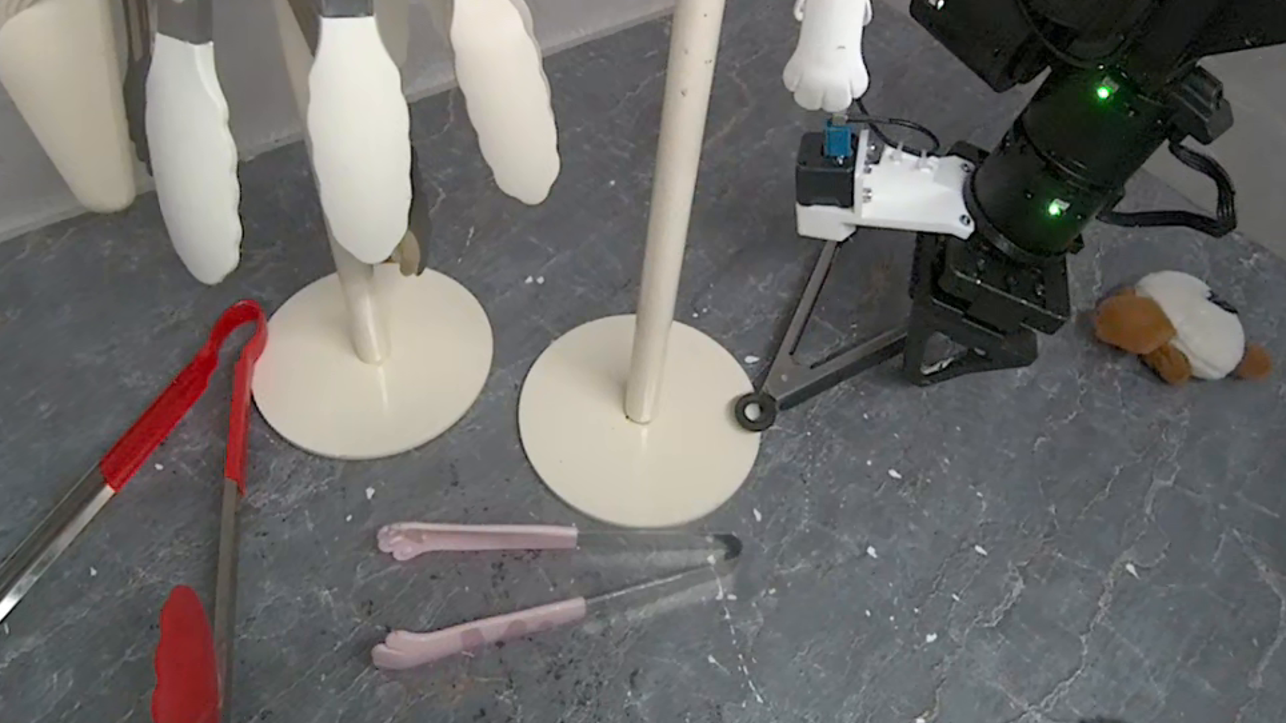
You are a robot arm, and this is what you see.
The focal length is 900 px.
What is the longest dimension of the toy? Round it.

Approx. 4 inches.

How wide does the toy measure? Round it.

Approx. 2 inches.

